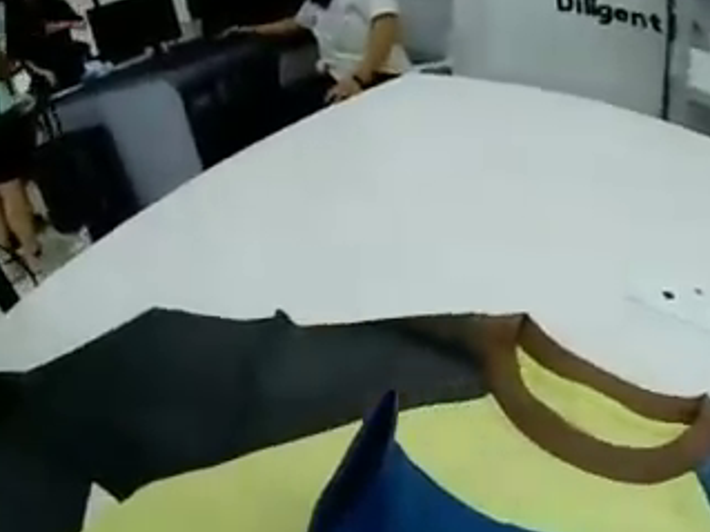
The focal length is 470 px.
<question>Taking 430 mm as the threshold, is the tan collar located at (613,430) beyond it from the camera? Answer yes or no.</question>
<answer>No</answer>
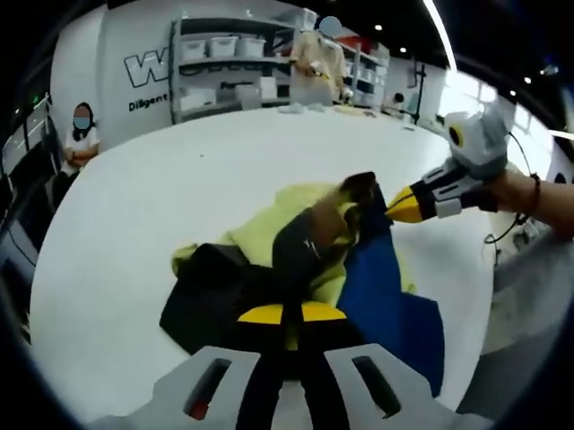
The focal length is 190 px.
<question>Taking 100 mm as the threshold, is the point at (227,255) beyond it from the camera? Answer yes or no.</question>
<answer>Yes</answer>
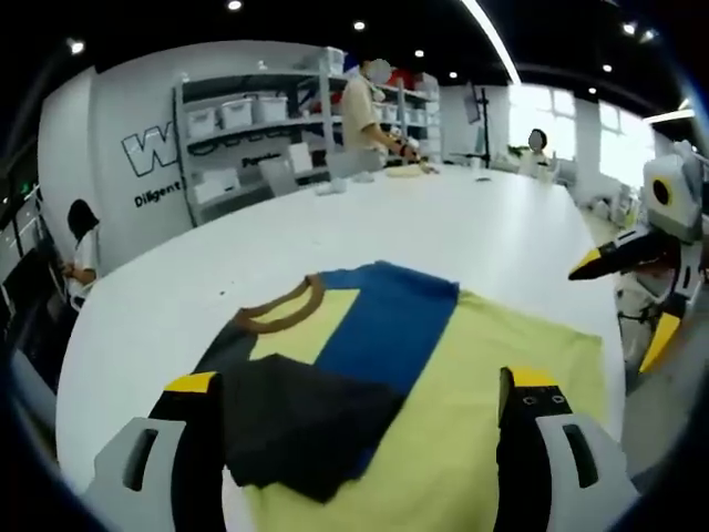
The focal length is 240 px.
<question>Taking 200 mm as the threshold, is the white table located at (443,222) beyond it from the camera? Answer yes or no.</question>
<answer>Yes</answer>
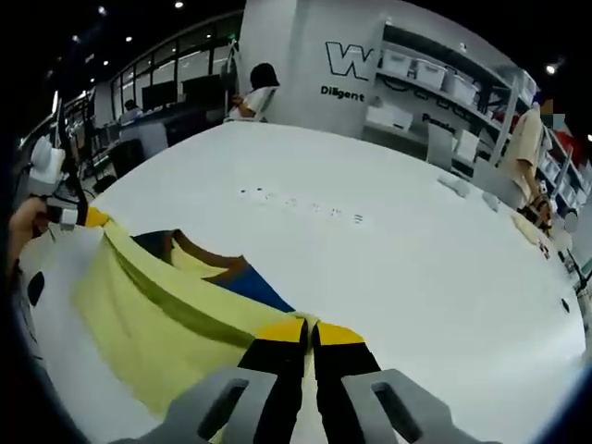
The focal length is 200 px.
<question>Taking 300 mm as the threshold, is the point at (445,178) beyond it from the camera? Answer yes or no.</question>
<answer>Yes</answer>
